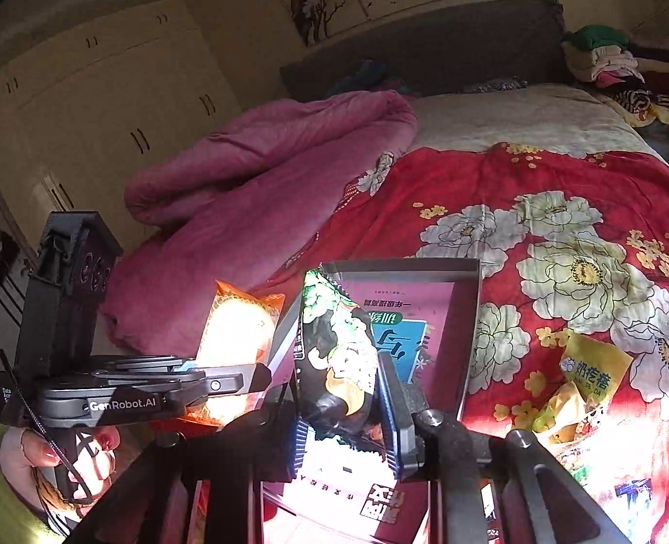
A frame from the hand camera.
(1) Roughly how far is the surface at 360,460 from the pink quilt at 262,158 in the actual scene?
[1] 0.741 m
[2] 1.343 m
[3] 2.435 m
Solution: 1
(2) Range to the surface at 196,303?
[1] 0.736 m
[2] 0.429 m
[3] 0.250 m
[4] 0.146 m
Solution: 2
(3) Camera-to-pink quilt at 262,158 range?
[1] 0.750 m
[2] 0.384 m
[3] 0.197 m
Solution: 1
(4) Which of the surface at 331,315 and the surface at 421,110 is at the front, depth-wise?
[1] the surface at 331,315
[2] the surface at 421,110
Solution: 1
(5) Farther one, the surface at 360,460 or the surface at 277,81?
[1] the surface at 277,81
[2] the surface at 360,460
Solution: 1
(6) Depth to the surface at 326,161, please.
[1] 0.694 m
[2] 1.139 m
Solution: 1
